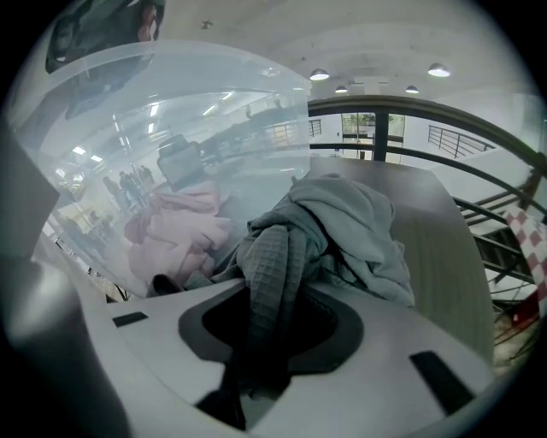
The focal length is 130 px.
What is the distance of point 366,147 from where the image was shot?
50.7 centimetres

